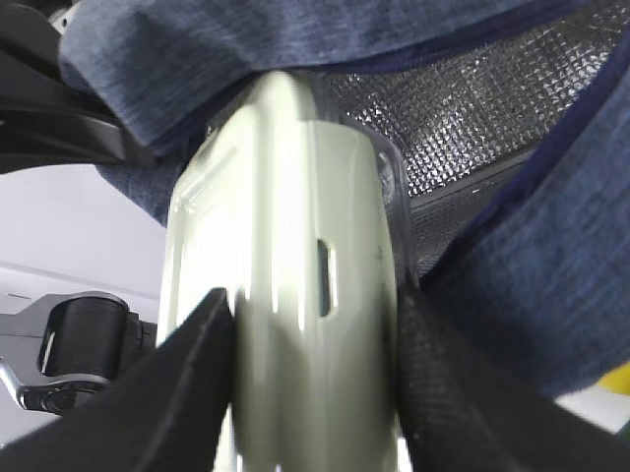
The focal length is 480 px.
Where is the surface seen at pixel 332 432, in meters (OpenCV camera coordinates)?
(0.003, 0.039, 0.089)

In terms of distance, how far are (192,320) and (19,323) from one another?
1.435 ft

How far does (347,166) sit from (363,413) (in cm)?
5.0

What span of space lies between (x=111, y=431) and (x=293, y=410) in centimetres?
3.7

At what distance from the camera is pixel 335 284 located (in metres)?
0.095

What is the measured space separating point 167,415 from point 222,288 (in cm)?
4.9

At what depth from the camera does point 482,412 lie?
0.068 meters

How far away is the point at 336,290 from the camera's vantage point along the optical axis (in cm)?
9.5

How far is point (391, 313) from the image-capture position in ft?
0.341

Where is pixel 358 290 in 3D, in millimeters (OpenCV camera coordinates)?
(8, 15, 97)

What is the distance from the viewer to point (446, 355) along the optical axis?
0.278 ft

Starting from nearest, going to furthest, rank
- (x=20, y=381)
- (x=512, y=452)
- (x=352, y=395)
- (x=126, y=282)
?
(x=512, y=452) → (x=352, y=395) → (x=20, y=381) → (x=126, y=282)

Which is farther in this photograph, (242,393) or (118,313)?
(118,313)

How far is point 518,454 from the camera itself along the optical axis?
57 mm

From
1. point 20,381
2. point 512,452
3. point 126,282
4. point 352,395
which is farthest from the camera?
point 126,282

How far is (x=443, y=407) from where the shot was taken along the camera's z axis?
0.256 ft

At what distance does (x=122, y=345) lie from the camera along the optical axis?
1.531 feet

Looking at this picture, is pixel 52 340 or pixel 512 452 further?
pixel 52 340

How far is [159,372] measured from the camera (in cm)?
8.0

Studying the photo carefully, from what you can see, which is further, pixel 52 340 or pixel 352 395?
pixel 52 340

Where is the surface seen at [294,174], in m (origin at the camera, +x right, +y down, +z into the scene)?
(-0.005, -0.009, 0.104)

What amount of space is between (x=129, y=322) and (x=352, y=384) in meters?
0.450

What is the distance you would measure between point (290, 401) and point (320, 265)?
26 millimetres
